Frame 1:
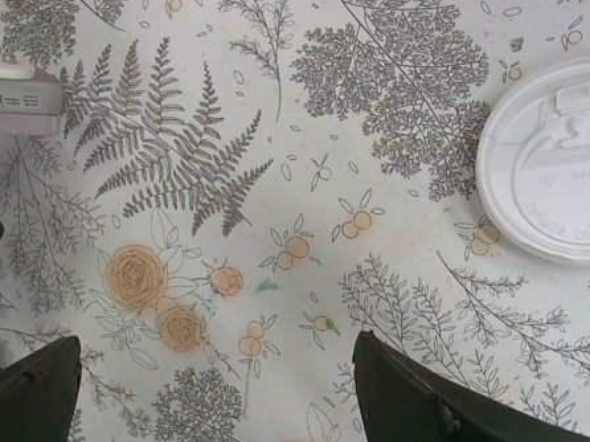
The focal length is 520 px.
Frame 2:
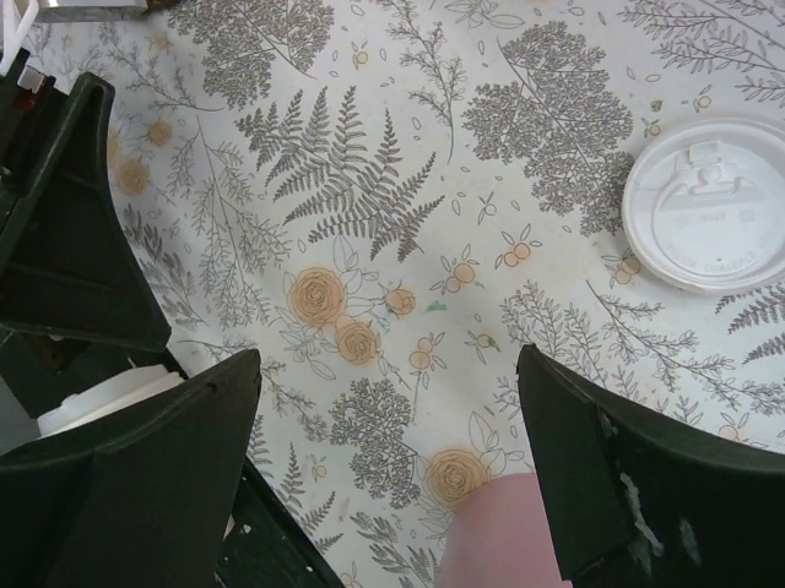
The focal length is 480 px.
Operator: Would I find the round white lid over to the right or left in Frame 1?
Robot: right
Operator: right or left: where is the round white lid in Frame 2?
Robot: right
